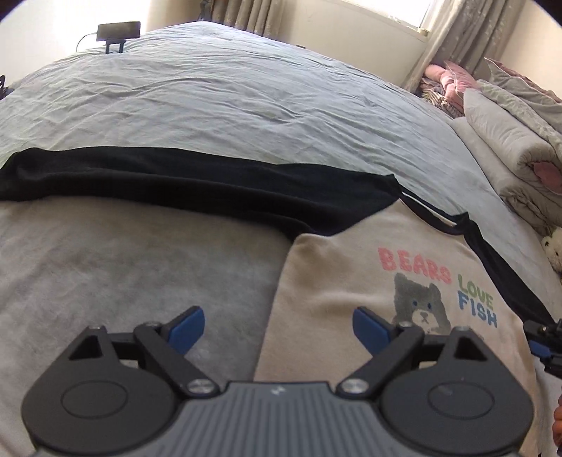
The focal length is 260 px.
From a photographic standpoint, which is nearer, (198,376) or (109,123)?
(198,376)

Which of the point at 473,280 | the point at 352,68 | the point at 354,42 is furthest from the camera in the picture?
the point at 354,42

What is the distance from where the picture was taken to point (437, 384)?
5.4 cm

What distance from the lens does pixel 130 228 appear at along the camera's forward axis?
19.9 centimetres

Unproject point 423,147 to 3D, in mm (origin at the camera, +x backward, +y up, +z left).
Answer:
(-540, 246, -358)

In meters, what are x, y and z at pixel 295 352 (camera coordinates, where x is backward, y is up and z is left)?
(-0.171, -0.072, -0.012)

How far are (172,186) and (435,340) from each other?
0.217 metres

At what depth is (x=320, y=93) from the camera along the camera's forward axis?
0.571m

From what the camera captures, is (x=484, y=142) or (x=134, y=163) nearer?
(x=134, y=163)

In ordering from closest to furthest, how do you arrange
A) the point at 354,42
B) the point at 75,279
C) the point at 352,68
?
1. the point at 75,279
2. the point at 352,68
3. the point at 354,42

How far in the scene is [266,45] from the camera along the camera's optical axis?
3.055 feet

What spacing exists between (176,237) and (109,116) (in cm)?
27.2

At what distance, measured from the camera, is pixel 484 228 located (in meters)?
0.383

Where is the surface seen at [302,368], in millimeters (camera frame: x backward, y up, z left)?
(-165, -82, -17)

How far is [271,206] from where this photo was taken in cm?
23.3

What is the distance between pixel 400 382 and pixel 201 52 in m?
0.920

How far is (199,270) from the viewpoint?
0.640ft

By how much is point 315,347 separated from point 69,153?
1.099 feet

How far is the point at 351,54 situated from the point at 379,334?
98.12 inches

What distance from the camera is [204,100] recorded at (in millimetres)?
383

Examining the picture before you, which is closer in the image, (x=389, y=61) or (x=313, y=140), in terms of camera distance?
(x=313, y=140)

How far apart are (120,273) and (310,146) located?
296 mm

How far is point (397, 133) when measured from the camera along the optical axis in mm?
532
